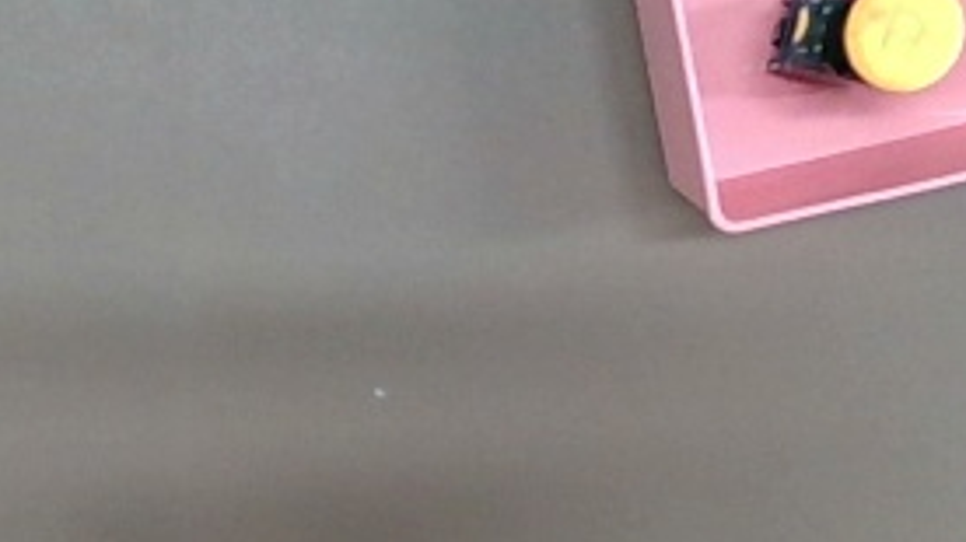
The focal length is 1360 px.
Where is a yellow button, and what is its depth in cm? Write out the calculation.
Pixel: (901, 26)
Endpoints: (845, 33), (964, 33)
Span in pixels = 964 − 845 = 119 px
Actual span ≈ 4.0 cm
Distance from the camera = focal length × actual span ÷ span in pixels = 1360 × 4.0 ÷ 119 = 45.7 cm
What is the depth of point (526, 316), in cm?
53.8
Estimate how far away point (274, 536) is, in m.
0.550
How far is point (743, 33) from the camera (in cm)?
52.0
